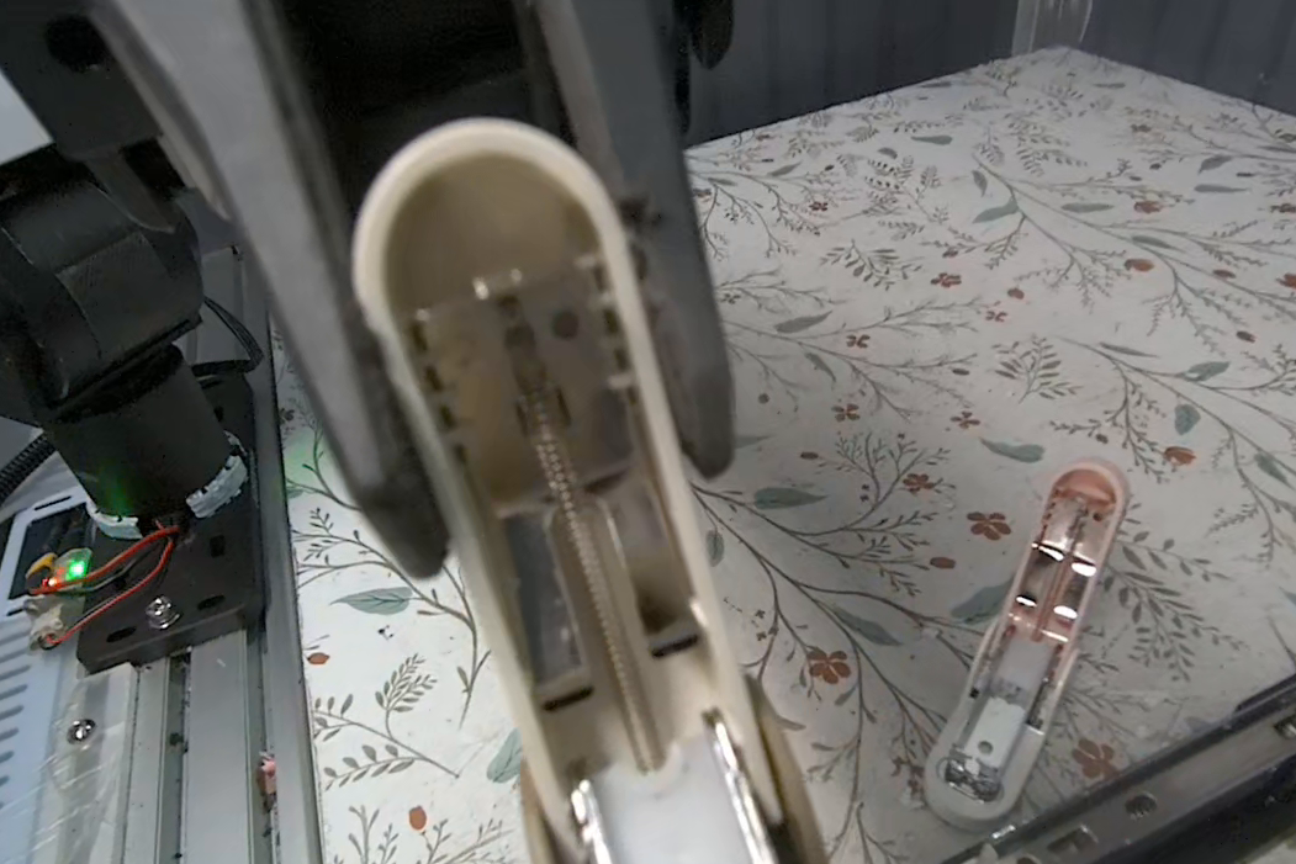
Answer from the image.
**Question:** In this image, would the cream stapler seen at (546, 544) be right or left of the small pink stapler seen at (1027, 648)?
**Answer:** left

**Question:** i need to know: does the small pink stapler seen at (1027, 648) go farther from the camera or closer to the camera when it's moved to the cream stapler seen at (546, 544)?
**Answer:** closer

